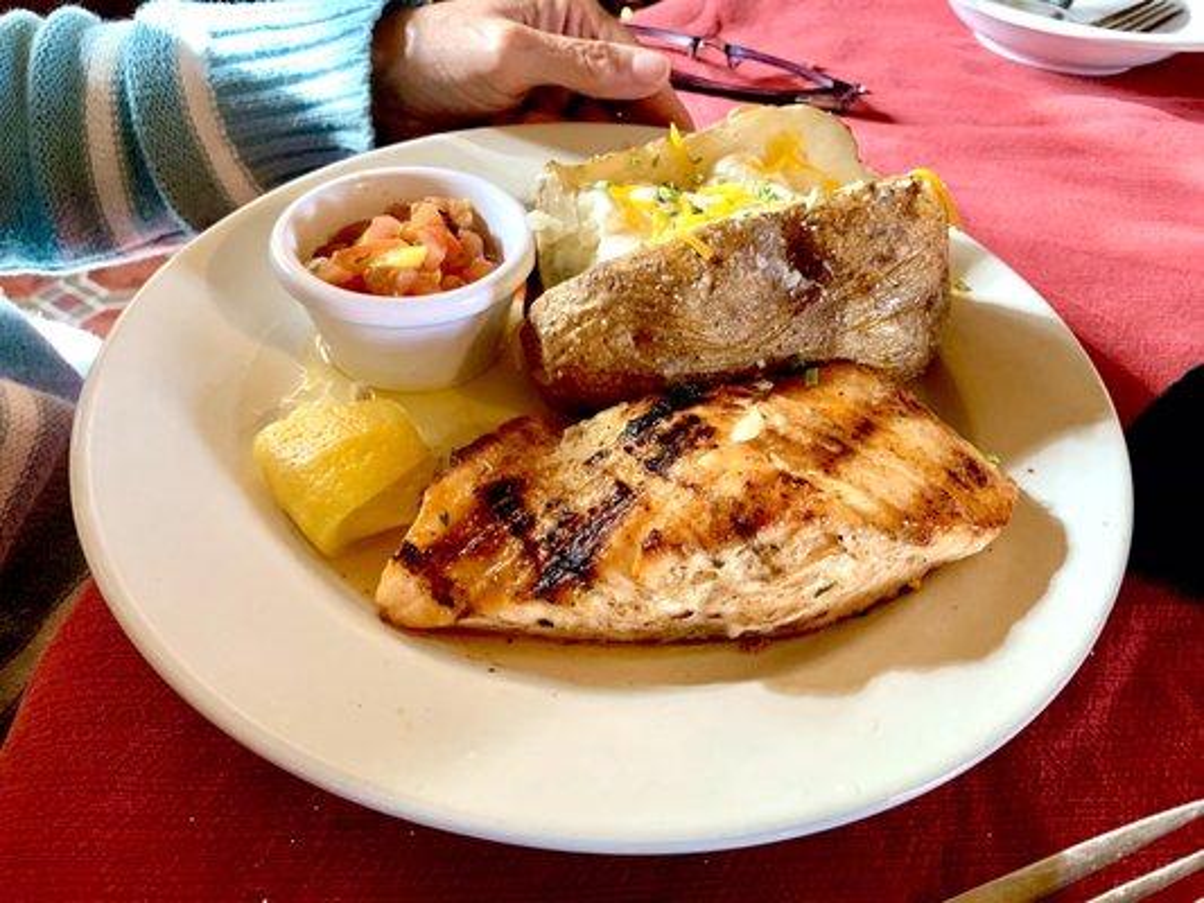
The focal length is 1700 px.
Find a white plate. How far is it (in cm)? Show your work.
Location: (552, 696)
Edge pixels: (82, 524), (1085, 642)
Span in the image = √((1085 - 82)² + (642 - 524)²) = 1010 px
Actual span ≈ 24.7 cm
Depth = focal length · actual span / span in the image = 1700 · 24.7 / 1010 = 41.6 cm
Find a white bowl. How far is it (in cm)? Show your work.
Location: (405, 321)
Edge pixels: (272, 231), (504, 321)
Span in the image = √((504 - 272)² + (321 - 231)²) = 249 px
Actual span ≈ 7.4 cm
Depth = focal length · actual span / span in the image = 1700 · 7.4 / 249 = 50.5 cm
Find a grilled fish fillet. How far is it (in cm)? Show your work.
Location: (699, 513)
Edge pixels: (387, 567), (1006, 477)
Span in the image = √((1006 - 387)² + (567 - 477)²) = 626 px
Actual span ≈ 15.8 cm
Depth = focal length · actual span / span in the image = 1700 · 15.8 / 626 = 42.9 cm
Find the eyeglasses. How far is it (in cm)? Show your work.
Location: (751, 73)
Edge pixels: (629, 28), (854, 102)
Span in the image = √((854 - 629)² + (102 - 28)²) = 237 px
Actual span ≈ 9.4 cm
Depth = focal length · actual span / span in the image = 1700 · 9.4 / 237 = 67.4 cm
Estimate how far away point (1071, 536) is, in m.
0.449
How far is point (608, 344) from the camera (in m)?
0.485
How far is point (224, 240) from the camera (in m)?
0.522
